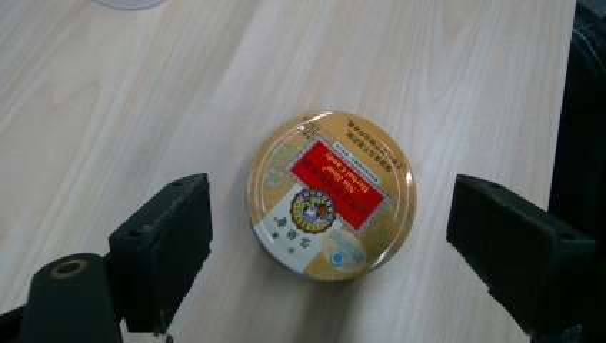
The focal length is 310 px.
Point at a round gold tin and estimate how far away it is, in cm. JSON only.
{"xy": [330, 195], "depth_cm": 12.6}
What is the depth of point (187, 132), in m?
0.15
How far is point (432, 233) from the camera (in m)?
0.15
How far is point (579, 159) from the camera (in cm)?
22.4
